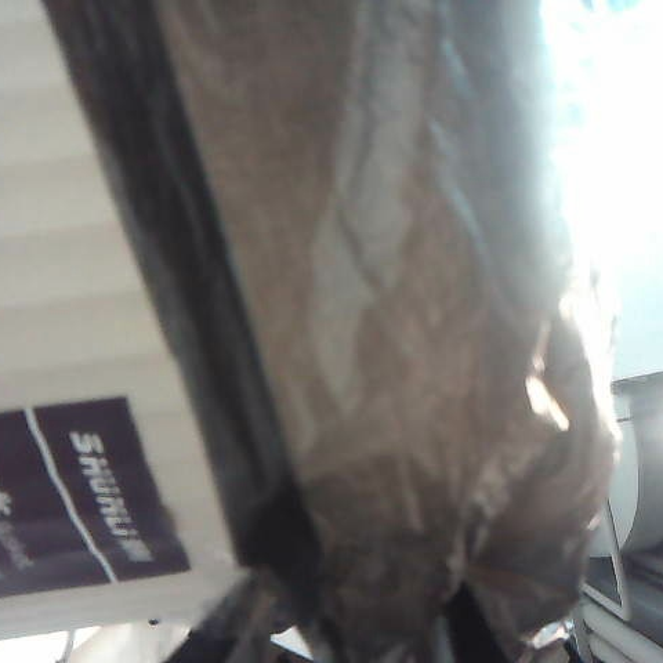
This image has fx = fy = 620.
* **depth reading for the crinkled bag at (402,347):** 87 mm.
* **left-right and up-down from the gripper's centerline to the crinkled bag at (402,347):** 8 mm to the right; 35 mm up.
